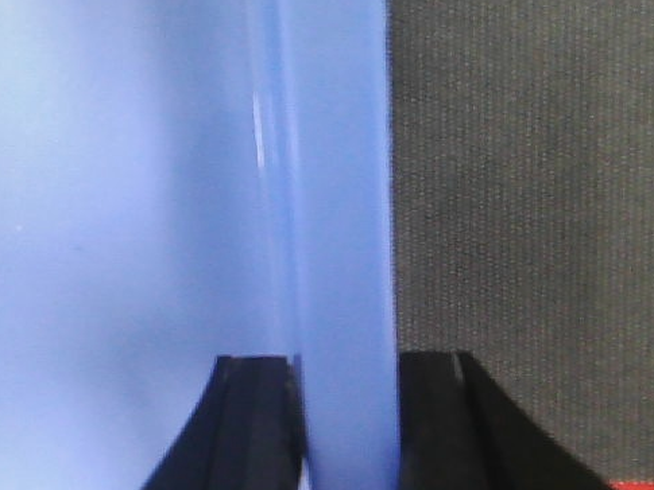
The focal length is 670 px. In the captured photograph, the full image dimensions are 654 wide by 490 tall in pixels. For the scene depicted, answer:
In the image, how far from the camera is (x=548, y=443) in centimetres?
8.2

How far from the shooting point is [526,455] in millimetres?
80

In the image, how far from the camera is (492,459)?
0.271 feet

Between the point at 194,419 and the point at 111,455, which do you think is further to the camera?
the point at 111,455

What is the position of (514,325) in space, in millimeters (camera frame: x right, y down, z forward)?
(59, 25, 206)

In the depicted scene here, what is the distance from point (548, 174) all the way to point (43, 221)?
0.466 ft

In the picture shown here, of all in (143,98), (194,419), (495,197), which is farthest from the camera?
(495,197)

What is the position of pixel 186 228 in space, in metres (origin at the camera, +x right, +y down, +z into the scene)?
(-0.033, -0.004, 0.153)

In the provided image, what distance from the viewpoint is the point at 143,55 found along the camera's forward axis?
141mm

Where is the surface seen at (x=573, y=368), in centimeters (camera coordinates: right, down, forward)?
(7.9, 4.0, 21.1)

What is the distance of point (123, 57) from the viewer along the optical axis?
14.1cm

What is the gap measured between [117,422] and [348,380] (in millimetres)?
92

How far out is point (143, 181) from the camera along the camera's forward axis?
0.494 feet

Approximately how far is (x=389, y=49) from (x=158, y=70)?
5.1 cm

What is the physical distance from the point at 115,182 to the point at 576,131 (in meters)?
0.132

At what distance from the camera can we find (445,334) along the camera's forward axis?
7.04 inches

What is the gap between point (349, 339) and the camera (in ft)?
0.306

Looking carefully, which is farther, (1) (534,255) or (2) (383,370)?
(1) (534,255)

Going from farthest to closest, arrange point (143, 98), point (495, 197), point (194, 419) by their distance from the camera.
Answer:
1. point (495, 197)
2. point (143, 98)
3. point (194, 419)

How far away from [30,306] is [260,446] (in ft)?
0.327

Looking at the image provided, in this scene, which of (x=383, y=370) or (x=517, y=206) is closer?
(x=383, y=370)

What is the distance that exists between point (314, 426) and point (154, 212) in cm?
7.7

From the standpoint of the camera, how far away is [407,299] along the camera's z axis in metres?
0.161
